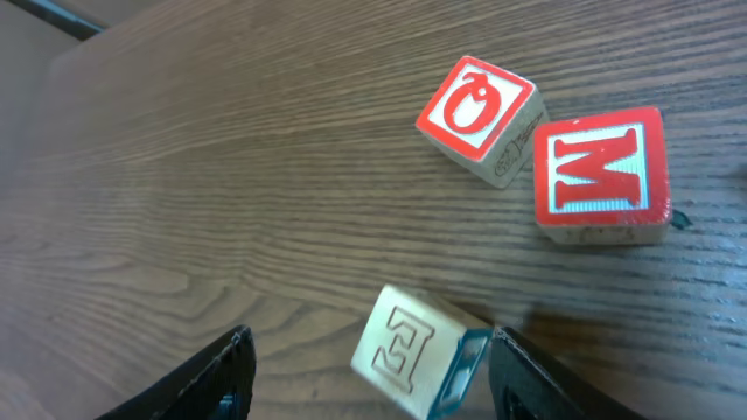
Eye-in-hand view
To push the whitish block located at <424, 343> toward the pale block located at <602, 196>, should I put my hand on the left or right side of the whitish block located at <424, 343>, as seen from the camera?
left
Which should a helper touch first if told to work through the objects from right to left in this photo, the whitish block located at <424, 343> or the pale block located at <602, 196>?
the pale block
Starting a slow upward pan at the bottom of the picture, which would a viewer see before the other: the pale block located at <602, 196> or the whitish block located at <424, 343>?
the whitish block
